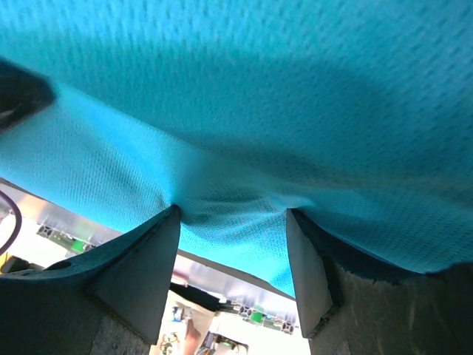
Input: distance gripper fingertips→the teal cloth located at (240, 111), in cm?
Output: 7.5 cm.
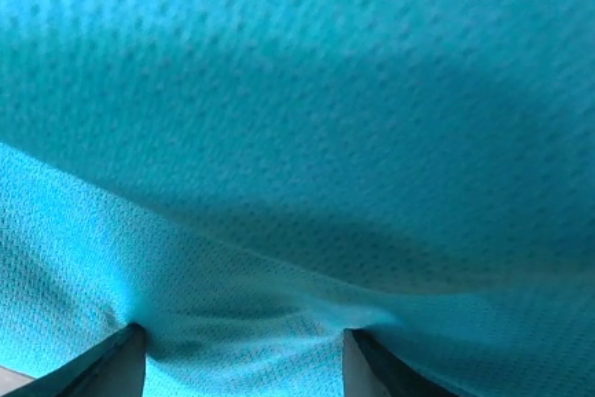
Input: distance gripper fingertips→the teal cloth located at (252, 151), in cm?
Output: 7.5 cm.
